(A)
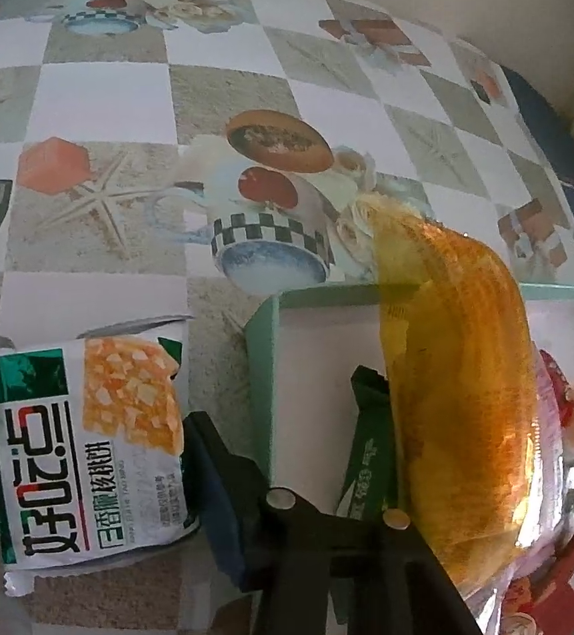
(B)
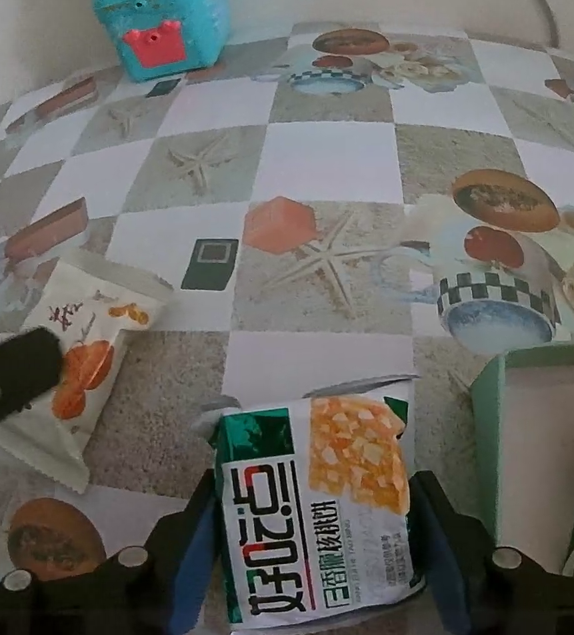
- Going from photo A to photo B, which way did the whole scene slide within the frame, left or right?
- right
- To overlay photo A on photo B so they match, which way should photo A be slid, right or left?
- right
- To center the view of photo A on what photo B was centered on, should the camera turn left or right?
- left
